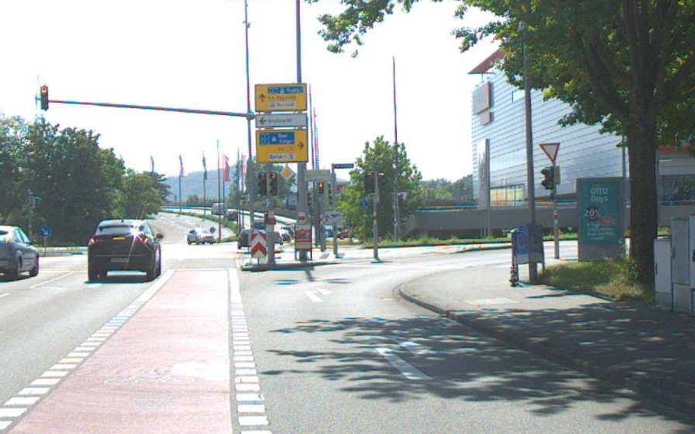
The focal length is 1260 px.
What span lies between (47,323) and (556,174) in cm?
2592

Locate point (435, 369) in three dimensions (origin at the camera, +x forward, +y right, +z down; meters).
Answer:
(13.41, 0.94, 1.56)

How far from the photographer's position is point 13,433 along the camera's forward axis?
30.8 feet

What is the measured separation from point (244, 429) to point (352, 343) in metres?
7.27

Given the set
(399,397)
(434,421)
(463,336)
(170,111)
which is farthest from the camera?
(170,111)

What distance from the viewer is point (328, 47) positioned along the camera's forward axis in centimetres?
2659

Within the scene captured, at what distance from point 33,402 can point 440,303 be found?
13.5m

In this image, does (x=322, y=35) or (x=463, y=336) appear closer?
(x=463, y=336)

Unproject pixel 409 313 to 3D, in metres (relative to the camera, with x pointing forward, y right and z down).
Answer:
(22.50, 1.12, 1.65)

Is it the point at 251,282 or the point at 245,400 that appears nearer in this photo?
the point at 245,400

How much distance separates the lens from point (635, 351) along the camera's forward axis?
14104mm

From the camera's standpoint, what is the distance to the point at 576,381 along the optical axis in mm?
12397

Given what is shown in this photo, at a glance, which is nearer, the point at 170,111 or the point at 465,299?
the point at 465,299

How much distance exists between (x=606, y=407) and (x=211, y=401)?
340cm

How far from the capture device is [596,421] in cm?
971

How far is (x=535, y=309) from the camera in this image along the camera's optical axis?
2120 centimetres

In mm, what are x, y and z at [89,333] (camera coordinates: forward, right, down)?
(18384, -3717, 1609)

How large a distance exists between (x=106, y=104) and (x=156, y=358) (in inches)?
1292

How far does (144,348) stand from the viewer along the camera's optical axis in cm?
1623

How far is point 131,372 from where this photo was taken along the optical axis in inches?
524

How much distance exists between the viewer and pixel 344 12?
2530cm

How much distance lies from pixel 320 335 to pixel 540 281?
11693 mm

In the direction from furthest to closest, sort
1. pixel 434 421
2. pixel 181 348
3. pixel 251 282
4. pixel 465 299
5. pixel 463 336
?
1. pixel 251 282
2. pixel 465 299
3. pixel 463 336
4. pixel 181 348
5. pixel 434 421
